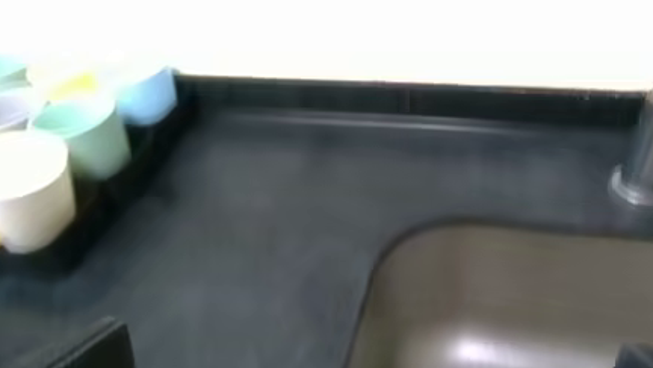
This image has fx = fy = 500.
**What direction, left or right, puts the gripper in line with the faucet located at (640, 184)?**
Right.

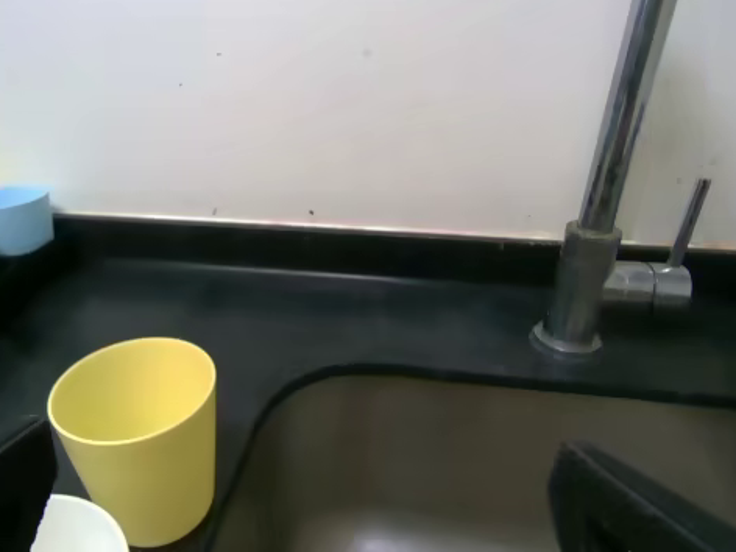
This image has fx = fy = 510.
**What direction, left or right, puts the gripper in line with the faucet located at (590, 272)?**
Right.

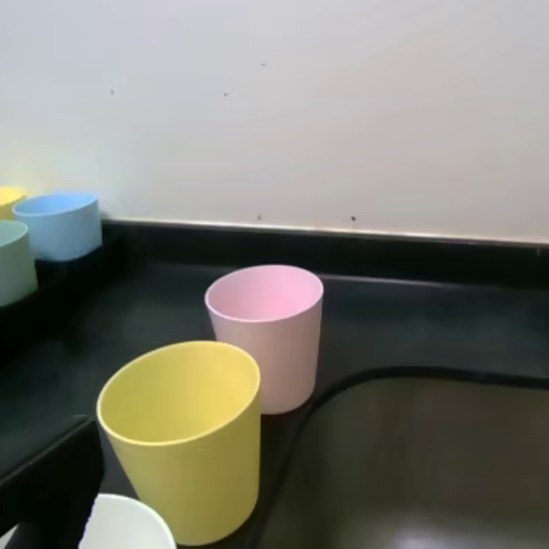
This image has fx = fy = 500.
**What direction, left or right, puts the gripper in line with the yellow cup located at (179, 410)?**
Left.

